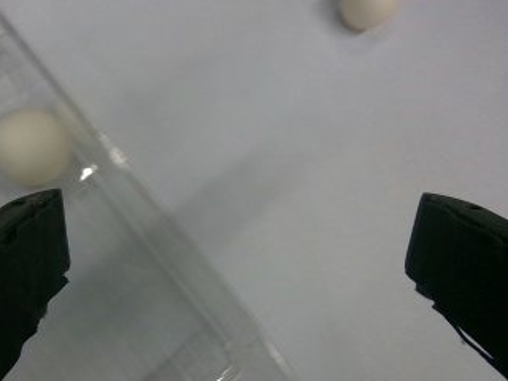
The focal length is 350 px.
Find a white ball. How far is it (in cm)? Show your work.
Pixel: (27, 142)
Edge pixels: (29, 110), (29, 184)
Size in the image = 184 − 110 = 74 px
Physical size ≈ 4.2 cm
Distance from the camera = focal length × physical size ÷ size in the image = 350 × 4.2 ÷ 74 = 19.9 cm
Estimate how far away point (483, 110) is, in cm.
26.8
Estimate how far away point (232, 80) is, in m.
0.24
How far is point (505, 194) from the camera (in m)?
0.25
